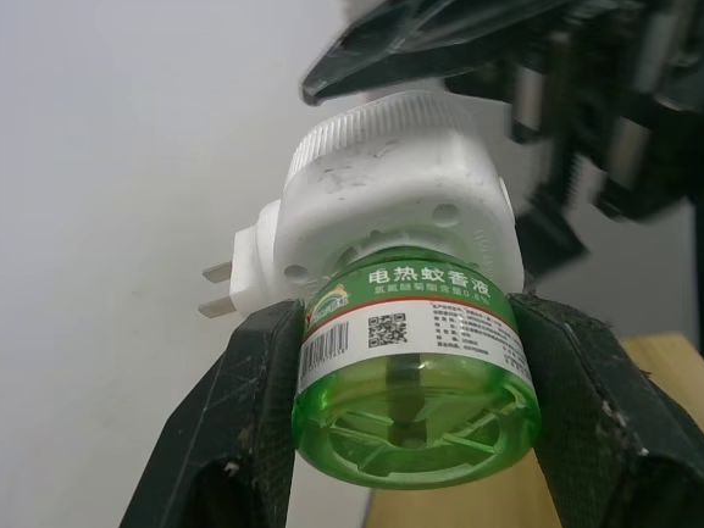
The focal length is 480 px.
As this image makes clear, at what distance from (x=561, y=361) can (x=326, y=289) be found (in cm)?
4.1

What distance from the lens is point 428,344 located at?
69 mm

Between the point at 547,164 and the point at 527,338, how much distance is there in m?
0.076

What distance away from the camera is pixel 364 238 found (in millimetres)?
93

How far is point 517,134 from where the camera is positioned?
152 mm

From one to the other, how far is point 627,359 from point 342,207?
0.172ft

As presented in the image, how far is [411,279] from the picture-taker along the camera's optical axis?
0.079 m

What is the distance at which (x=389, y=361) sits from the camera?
6.8 cm

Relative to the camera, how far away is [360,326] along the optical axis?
0.074 metres

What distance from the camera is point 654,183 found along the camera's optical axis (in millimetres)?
120

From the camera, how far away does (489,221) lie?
0.090 meters

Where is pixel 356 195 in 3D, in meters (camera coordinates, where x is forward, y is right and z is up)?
(0.089, 0.001, 0.013)

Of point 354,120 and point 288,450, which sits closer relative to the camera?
point 288,450

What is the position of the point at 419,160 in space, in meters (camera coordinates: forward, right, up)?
(0.090, 0.012, 0.019)

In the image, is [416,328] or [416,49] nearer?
[416,328]

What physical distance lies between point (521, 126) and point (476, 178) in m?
0.071

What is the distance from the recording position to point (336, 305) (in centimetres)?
8.1

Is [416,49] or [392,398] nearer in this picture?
[392,398]

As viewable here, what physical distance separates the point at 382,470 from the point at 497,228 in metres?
0.048

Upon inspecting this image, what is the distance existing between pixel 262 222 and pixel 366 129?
33mm

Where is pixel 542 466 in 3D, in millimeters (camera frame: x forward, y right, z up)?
(78, 31, -33)
